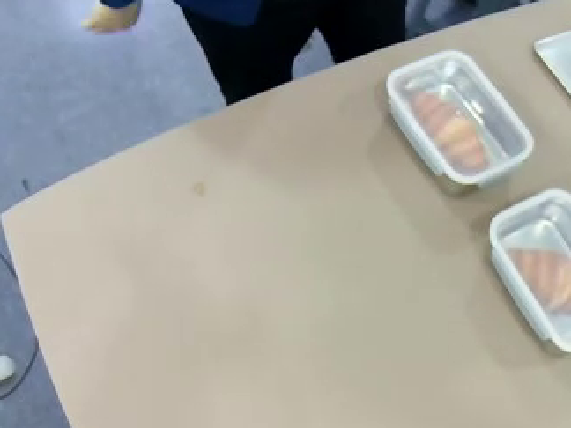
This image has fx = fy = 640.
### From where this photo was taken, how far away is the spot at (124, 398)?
69.7 cm

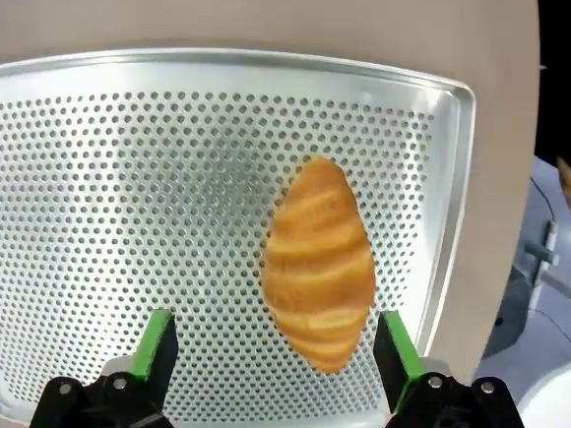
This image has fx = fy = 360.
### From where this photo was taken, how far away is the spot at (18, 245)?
20.2 cm

